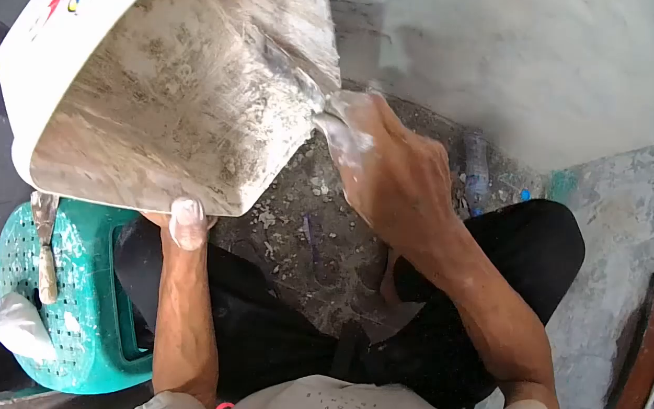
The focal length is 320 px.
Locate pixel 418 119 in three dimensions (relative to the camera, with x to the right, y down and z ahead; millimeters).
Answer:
(260, -238, 858)

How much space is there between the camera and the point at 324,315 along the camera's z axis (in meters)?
0.784

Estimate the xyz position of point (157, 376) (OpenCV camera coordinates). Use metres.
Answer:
(-0.196, 0.202, 0.303)

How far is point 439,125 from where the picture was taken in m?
0.856

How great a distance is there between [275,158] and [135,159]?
14.7 cm

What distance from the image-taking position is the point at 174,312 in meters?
0.297

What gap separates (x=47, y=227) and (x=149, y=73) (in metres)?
0.286

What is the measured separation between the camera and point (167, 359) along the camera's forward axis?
0.989ft

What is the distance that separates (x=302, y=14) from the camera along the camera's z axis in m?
0.197

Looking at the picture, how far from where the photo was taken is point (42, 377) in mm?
300

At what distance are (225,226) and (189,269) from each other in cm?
51.0

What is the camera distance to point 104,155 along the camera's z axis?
0.148 metres

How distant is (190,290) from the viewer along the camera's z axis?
30.3 centimetres

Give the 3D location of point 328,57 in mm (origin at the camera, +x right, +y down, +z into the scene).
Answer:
(6, -122, 250)

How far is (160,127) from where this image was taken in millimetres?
299

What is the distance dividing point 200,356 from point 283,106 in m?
0.291

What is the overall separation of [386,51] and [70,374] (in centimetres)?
85.7

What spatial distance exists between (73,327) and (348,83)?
846 millimetres
